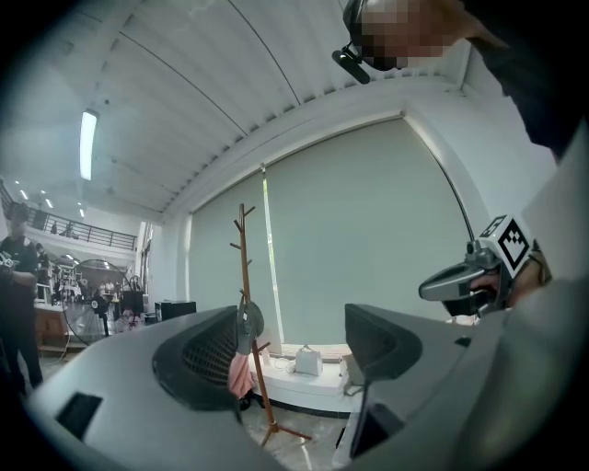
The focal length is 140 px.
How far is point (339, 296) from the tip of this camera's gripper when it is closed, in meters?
1.065

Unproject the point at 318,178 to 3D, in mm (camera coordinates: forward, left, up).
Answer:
(1301, -240, 585)

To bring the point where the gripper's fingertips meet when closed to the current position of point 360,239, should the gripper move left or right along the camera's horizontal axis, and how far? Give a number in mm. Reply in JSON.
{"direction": "right", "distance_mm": 512}

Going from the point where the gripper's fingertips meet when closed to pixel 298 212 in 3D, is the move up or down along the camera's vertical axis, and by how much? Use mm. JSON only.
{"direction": "up", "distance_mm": 285}

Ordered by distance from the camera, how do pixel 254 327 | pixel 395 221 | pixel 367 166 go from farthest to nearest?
1. pixel 367 166
2. pixel 395 221
3. pixel 254 327

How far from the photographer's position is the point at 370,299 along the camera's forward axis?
0.921 meters

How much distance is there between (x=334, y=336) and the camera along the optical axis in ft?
3.171

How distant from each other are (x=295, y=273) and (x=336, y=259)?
38.0 cm

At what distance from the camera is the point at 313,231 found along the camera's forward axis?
1.223 metres

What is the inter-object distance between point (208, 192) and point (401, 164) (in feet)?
8.525

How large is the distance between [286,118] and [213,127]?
896mm

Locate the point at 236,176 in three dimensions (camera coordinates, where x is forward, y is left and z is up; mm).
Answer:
(1779, 810, 857)

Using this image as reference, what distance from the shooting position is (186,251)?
2.172 meters

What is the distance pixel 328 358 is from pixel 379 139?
210.3cm

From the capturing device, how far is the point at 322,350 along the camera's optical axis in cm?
97.6

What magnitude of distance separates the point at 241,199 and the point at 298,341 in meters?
1.762

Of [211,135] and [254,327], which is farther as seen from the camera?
[211,135]

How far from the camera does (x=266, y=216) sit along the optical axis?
149.2 cm

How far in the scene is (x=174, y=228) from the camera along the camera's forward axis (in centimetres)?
228.8

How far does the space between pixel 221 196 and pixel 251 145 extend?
0.936m

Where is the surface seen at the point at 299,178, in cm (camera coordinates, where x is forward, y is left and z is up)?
(140.2, -5.2, 62.6)

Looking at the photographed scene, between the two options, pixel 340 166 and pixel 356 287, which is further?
pixel 340 166

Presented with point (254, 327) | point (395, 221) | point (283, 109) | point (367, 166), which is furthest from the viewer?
point (283, 109)

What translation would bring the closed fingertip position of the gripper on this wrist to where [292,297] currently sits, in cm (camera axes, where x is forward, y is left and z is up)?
(108.0, 3.0, -49.5)

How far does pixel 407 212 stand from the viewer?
0.910 m

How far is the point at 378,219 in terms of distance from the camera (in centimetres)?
100.2

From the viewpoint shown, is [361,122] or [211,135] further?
[211,135]
